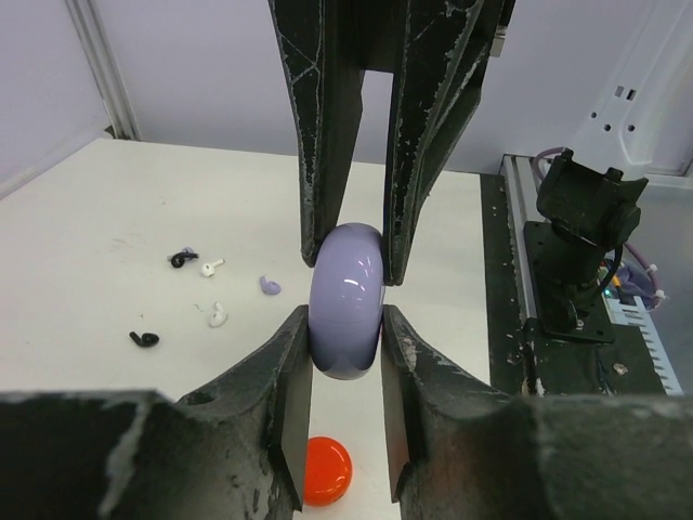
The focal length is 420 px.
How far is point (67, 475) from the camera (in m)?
0.03
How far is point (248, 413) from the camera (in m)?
0.06
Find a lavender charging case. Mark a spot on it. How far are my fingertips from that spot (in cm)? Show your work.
Where the fingertips would meet: pixel (346, 313), depth ≈ 14.9 cm
Lavender charging case: pixel (347, 276), depth ≈ 11.9 cm
Ahead = object depth - fingertip depth = 11.9 - 14.9 = -3.0 cm
Right of the fingertips ≈ 0.1 cm
Down from the fingertips ≈ -1.4 cm
Straight-line distance = √(ahead² + right² + down²) = √((-3.0)² + 0.1² + (-1.4)²) = 3.3 cm
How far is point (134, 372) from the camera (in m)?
0.39
